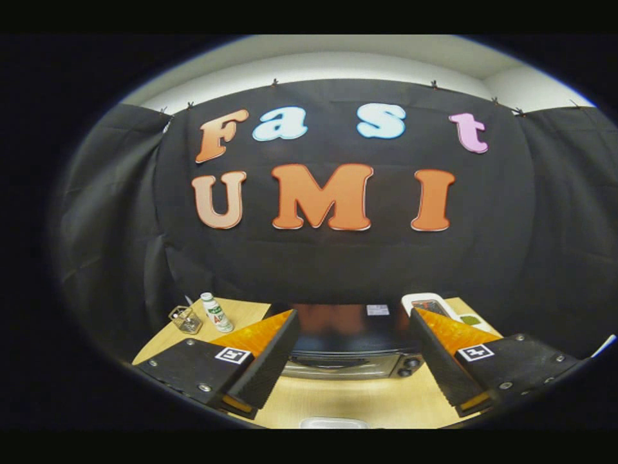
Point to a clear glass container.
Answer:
[185,319]

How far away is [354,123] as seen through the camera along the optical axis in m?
0.730

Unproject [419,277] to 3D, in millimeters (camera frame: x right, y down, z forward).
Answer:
(472, 228, 803)

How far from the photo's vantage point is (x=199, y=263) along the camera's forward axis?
1.019 m

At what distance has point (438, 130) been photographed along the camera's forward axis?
0.665 meters

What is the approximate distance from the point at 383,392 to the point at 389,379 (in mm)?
54

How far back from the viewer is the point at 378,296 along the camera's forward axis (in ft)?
2.806

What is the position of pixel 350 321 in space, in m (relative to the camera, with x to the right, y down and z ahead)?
(0.097, 0.262, 0.488)

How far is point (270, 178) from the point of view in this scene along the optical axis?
845 millimetres

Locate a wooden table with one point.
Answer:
(330,403)

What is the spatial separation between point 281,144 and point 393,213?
0.562 m

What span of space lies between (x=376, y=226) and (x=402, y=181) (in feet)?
0.759

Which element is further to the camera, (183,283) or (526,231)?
(183,283)

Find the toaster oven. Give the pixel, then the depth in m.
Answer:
(349, 345), 0.387 m

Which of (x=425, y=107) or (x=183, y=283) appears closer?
(x=425, y=107)

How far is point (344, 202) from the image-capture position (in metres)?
0.802

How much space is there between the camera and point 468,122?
0.618 meters

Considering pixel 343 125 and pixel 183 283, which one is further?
pixel 183 283

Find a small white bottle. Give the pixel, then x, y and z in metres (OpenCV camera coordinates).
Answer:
(216, 312), at (-0.326, 0.297, 0.611)

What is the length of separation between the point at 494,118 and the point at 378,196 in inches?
31.77

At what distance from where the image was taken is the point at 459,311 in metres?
0.635
